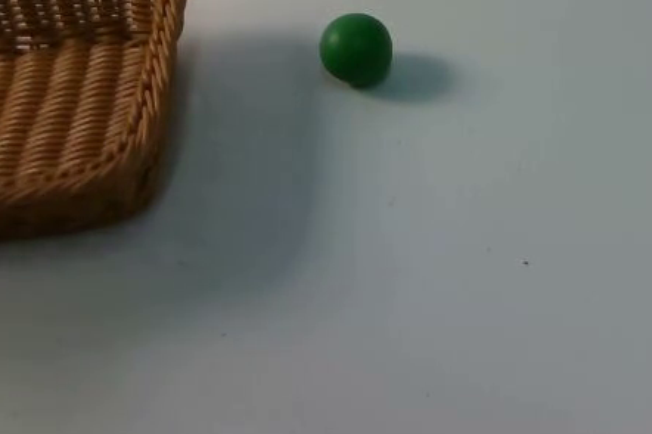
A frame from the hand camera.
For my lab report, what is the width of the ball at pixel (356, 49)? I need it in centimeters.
4.4 centimeters

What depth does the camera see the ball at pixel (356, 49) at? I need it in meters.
0.533 meters

